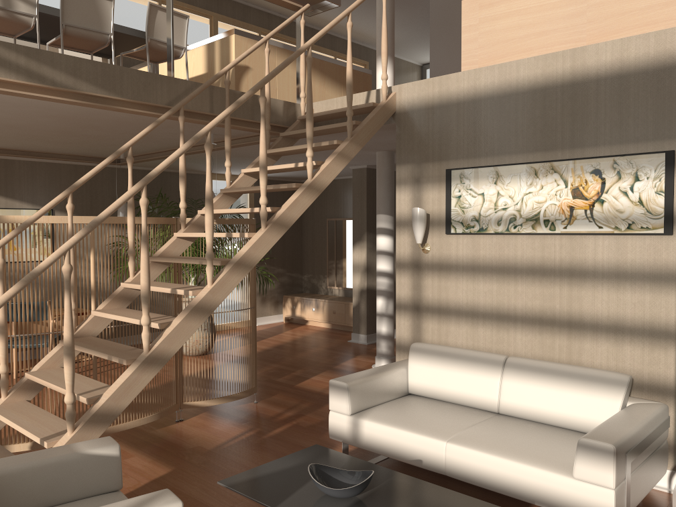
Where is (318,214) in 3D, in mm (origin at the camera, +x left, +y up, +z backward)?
(336, 665, -10082)

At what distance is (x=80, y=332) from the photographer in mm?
3882

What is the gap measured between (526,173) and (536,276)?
70 cm

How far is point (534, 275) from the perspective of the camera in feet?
13.3

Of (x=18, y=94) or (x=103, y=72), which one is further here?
(x=103, y=72)

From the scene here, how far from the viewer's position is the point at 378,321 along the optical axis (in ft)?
21.7

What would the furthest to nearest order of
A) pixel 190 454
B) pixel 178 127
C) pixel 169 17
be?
pixel 178 127 → pixel 169 17 → pixel 190 454

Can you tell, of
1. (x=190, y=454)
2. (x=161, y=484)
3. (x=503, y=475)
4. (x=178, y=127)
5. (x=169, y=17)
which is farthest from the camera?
(x=178, y=127)

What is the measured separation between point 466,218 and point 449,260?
13.6 inches

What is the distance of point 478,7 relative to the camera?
4.48 metres

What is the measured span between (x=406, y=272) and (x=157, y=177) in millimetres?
4812

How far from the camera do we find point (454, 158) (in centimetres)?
444

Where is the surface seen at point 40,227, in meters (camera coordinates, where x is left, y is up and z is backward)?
(3.57, 0.31, -7.13)

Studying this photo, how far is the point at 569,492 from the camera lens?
280cm

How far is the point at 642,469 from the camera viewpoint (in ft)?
9.71

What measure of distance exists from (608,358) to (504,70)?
204 centimetres

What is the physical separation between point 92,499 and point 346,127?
3144mm

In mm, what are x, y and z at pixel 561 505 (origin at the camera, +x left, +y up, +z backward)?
(-1062, -1198, -2824)

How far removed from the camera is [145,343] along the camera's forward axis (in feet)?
10.6

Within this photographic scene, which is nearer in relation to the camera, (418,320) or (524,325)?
(524,325)

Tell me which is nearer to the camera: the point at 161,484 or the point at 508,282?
the point at 161,484

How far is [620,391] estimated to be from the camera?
3257 mm

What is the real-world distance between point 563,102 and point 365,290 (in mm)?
4530
